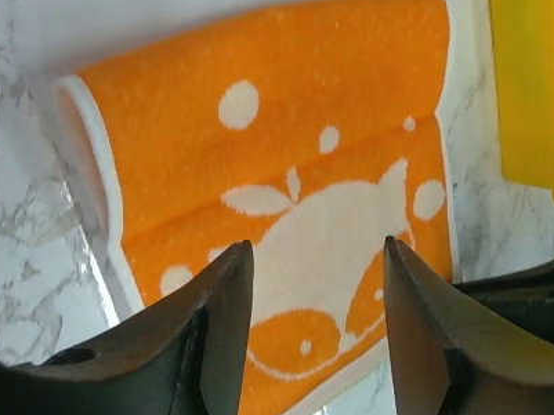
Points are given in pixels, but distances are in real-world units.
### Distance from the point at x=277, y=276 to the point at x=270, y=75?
11.2 cm

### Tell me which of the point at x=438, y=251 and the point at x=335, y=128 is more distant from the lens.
the point at x=438, y=251

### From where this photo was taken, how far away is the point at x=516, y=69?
40.0 cm

